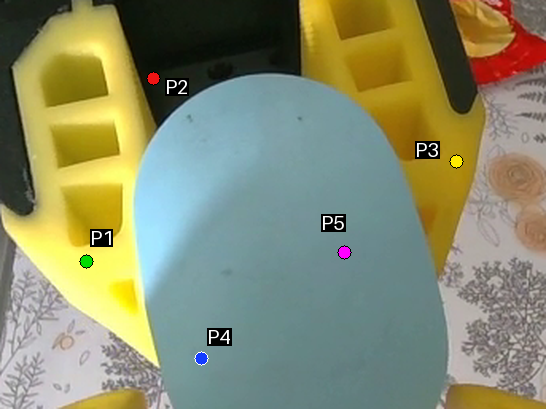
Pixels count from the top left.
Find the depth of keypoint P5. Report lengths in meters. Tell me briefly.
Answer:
0.083m, roughly.
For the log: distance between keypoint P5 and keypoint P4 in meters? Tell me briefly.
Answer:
roughly 0.023m
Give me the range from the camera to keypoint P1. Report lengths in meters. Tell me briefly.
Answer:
Somewhere near 0.100m.
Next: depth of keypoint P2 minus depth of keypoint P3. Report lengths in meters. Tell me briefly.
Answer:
0.050m.
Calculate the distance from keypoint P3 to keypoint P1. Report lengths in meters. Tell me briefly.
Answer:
About 0.063m.
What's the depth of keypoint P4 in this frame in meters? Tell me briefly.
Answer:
Roughly 0.081m.
